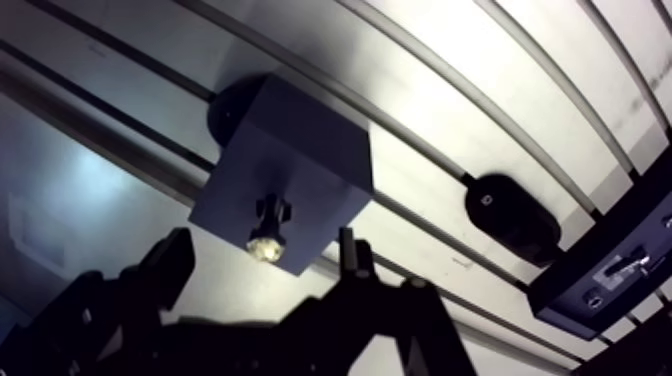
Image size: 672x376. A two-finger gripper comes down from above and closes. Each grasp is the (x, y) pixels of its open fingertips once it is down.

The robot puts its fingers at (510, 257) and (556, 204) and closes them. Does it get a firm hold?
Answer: Yes

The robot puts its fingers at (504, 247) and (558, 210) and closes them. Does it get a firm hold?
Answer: Yes

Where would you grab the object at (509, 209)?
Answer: [[492, 257], [557, 187]]

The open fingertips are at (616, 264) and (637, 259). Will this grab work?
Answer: No

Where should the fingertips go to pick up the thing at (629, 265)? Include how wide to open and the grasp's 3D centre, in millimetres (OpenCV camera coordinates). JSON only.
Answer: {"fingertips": [[621, 251], [630, 273]], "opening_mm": 48, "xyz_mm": [290, 64, 292]}

